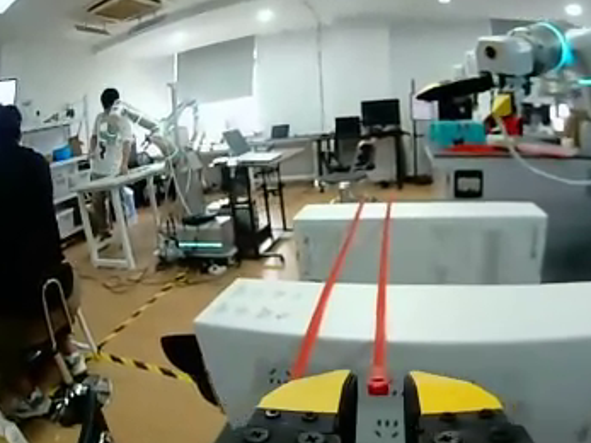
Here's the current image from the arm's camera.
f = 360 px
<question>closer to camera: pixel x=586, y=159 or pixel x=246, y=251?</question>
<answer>The nearer one is pixel x=586, y=159.</answer>
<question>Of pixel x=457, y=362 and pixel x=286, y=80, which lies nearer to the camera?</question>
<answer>pixel x=457, y=362</answer>
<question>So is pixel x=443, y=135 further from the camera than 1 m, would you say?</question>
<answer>yes</answer>
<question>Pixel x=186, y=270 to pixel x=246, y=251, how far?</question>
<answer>approx 0.50 m</answer>
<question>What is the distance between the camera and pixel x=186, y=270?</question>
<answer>Roughly 2.74 m from the viewpoint.</answer>
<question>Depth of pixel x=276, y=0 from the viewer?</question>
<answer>I'd estimate 3.80 m.</answer>
